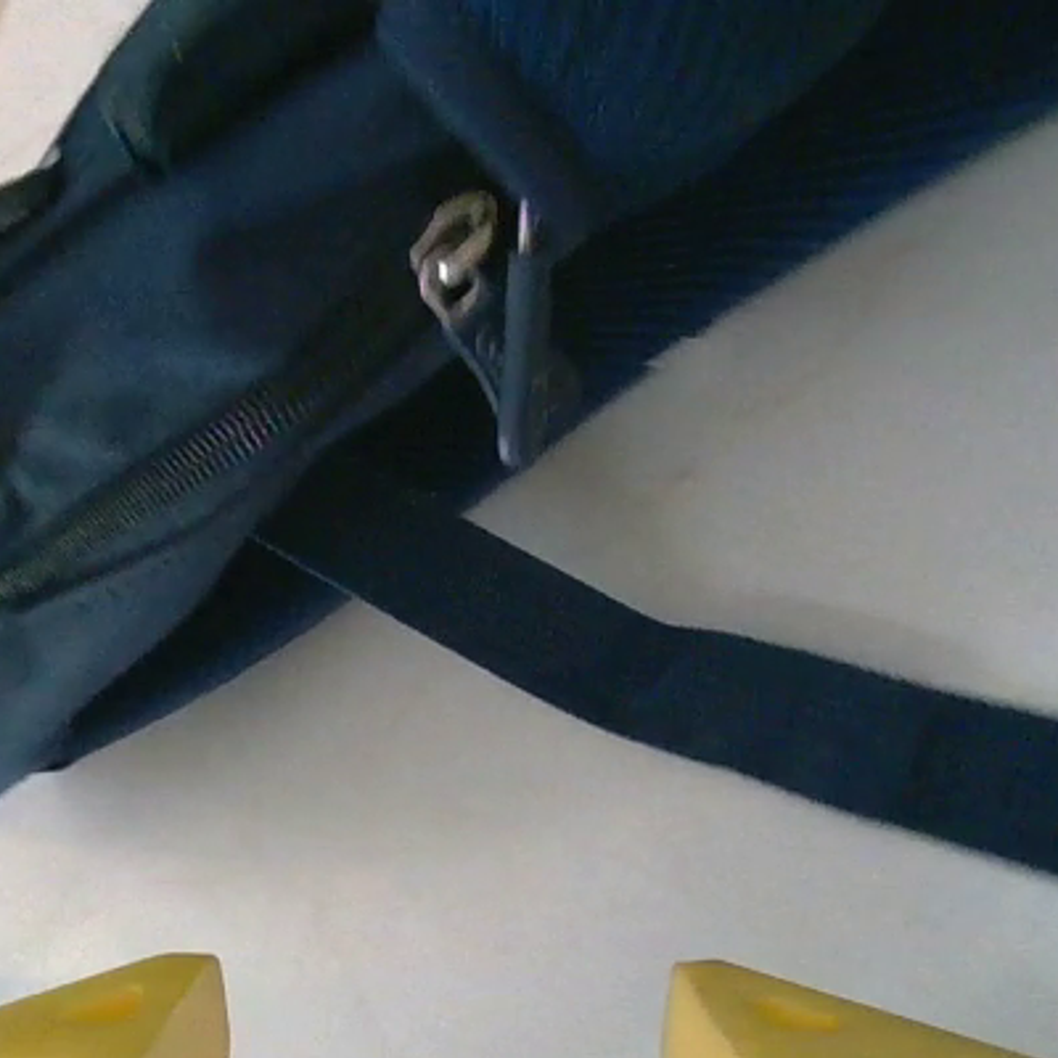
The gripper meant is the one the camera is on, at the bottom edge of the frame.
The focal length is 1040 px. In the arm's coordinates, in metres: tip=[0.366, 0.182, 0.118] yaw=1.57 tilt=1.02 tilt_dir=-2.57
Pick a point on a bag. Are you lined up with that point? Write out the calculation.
Bag: at (334, 252)
Going straight down, the gripper lands at: (871, 1001)
Error right in the picture ≈ -0.027 m
Error up in the picture ≈ 0.101 m
Picture right, in the arm's axes = (cos(yaw), sin(yaw)) = (cos(1.57), sin(1.57)) = (0.001, 1.000)
Picture up, in the arm's axes = (-sin(yaw), cos(yaw)) = (-1.000, 0.001)
Move = error right × picture right + error up × picture up = -0.027 × (0.001, 1.000) + 0.101 × (-1.000, 0.001) = (-0.101, -0.027) m
New position = tip + move = (0.366, 0.182) + (-0.101, -0.027) = (0.265, 0.155) m
Distance to move = √((-0.101)² + (-0.027)²) = 0.105 m
Lined up (within 0.02 m)? 0.105 ≥ 0.02, so no
